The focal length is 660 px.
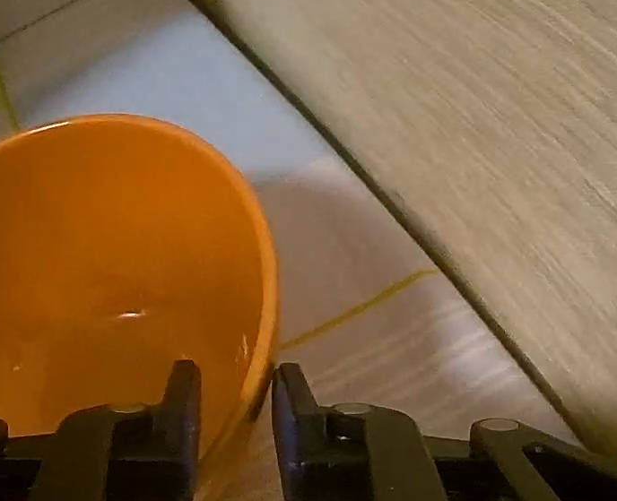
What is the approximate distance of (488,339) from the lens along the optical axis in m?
0.229

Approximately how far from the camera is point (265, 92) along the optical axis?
0.319 metres

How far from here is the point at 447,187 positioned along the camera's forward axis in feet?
0.725

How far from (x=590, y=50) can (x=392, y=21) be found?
85 millimetres

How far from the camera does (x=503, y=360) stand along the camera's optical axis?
22.3 centimetres

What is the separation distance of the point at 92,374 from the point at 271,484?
0.069 m

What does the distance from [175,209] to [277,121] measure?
128 millimetres

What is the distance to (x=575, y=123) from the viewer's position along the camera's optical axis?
138 millimetres

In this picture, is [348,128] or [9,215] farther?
[348,128]

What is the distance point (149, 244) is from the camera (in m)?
0.203

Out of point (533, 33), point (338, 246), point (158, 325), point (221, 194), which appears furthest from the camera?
point (338, 246)

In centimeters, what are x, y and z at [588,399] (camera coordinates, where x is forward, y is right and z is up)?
(19.4, 8.8, -4.7)

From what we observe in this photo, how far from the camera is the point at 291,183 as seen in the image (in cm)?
28.5

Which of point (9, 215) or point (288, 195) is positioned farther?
point (288, 195)

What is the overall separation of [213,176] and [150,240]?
4.5 cm

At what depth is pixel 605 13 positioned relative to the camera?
0.361ft

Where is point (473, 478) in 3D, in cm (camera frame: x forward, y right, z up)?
(8.8, 2.4, -3.2)

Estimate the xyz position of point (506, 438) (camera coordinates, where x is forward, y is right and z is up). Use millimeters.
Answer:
(89, 28, -26)

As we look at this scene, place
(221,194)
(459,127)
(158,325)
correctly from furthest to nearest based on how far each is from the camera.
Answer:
1. (158,325)
2. (459,127)
3. (221,194)

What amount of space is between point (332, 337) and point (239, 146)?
10.7 centimetres

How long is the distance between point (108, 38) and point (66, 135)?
213mm

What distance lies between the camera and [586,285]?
0.549ft

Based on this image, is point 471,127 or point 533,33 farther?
point 471,127
